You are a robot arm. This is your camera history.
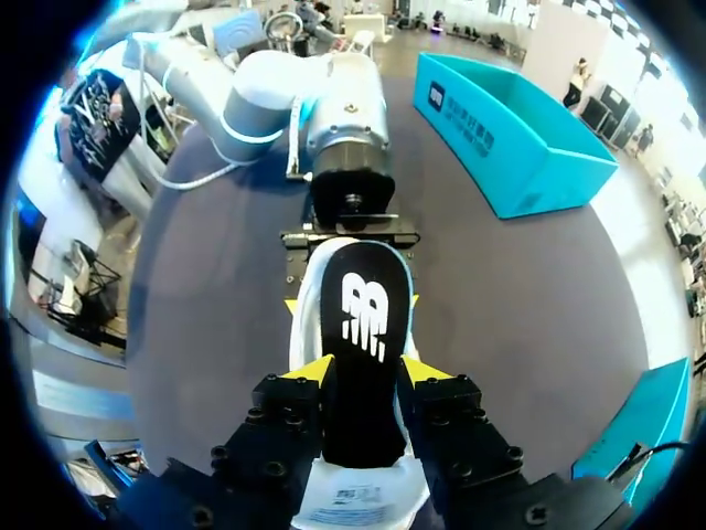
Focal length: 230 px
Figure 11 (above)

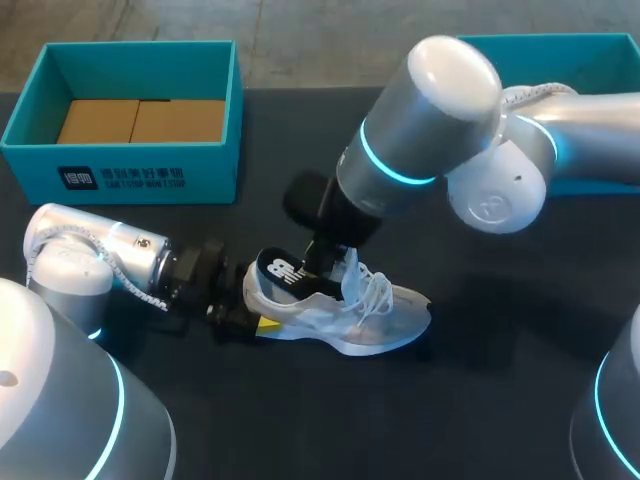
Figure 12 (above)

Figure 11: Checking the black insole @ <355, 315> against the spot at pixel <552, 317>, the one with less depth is the black insole @ <355, 315>.
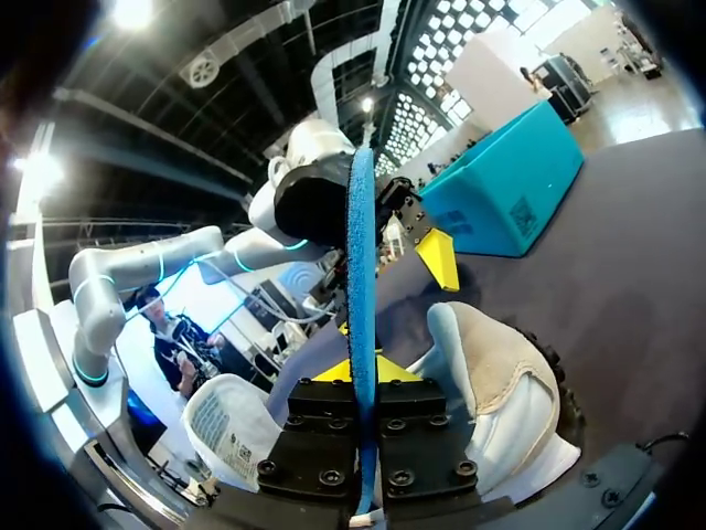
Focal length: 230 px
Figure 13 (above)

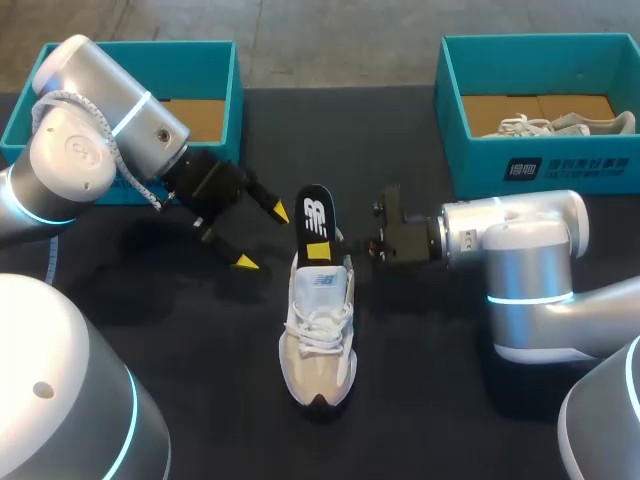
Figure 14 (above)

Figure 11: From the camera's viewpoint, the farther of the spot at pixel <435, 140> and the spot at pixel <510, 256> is the spot at pixel <435, 140>.
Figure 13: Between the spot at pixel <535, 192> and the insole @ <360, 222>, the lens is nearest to the insole @ <360, 222>.
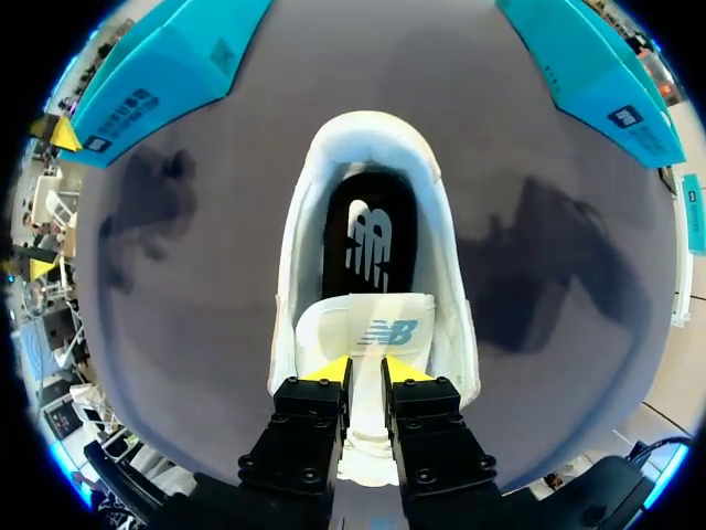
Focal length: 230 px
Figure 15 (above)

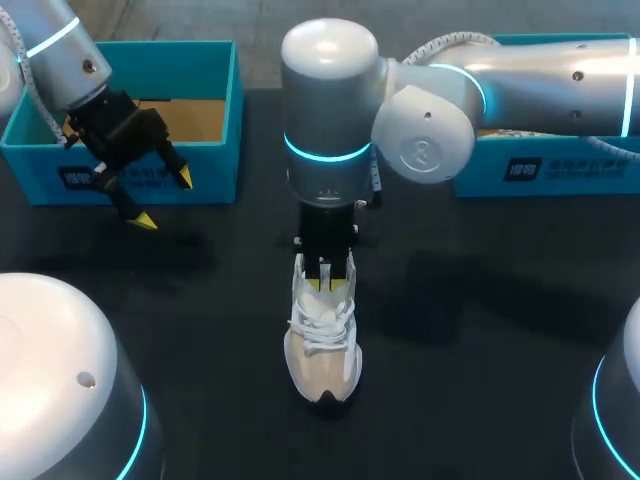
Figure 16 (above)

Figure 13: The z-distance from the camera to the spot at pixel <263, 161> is 557 centimeters.
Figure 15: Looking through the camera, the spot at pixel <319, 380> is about 8 centimeters away.
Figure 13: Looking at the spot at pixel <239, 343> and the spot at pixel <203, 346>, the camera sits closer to the spot at pixel <203, 346>.
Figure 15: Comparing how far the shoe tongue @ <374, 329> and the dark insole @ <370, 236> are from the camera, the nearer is the shoe tongue.
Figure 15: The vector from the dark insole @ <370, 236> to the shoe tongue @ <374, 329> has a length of 6 centimeters.
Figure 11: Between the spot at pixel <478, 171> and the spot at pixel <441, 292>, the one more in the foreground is the spot at pixel <441, 292>.
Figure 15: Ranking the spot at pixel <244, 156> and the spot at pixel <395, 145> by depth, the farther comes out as the spot at pixel <244, 156>.
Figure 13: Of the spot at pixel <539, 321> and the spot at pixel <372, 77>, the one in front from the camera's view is the spot at pixel <539, 321>.
